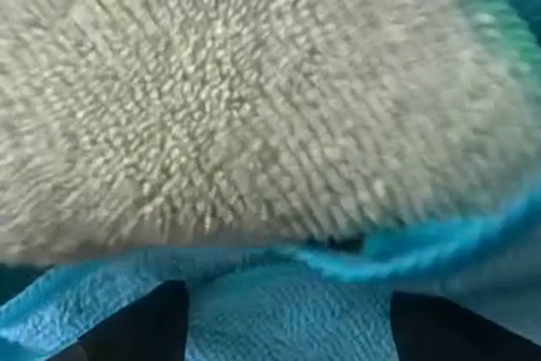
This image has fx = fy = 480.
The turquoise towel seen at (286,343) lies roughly 0.4 in from the fingertips.
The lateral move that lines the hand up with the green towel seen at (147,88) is 1.1 in to the left.
